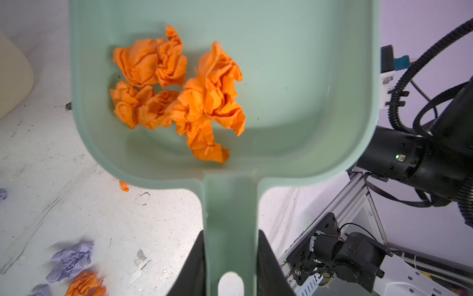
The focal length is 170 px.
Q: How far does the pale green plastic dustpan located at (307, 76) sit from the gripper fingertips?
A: 4.0 in
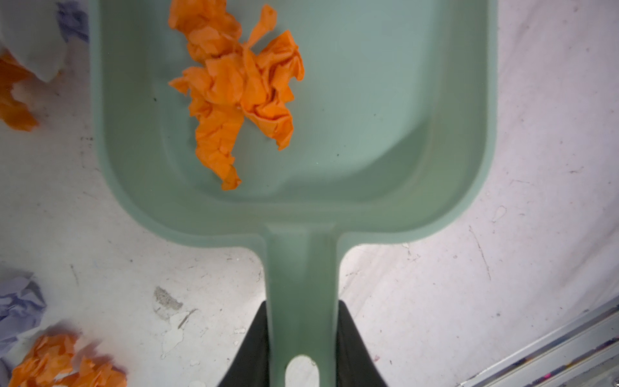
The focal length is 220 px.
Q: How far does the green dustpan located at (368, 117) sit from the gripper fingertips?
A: 3.5 in
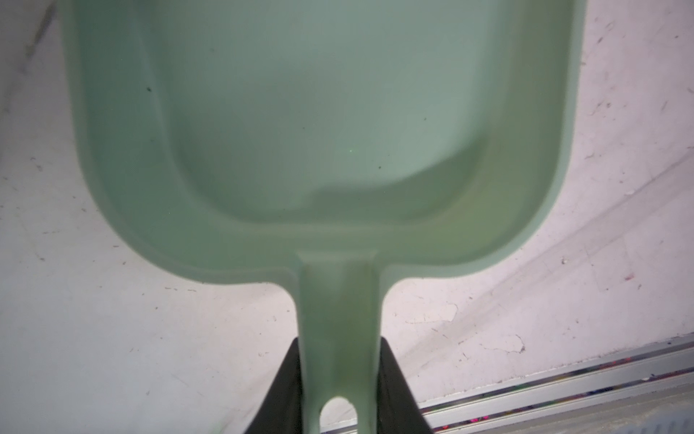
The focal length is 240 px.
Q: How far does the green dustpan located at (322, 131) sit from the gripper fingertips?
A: 3.2 in
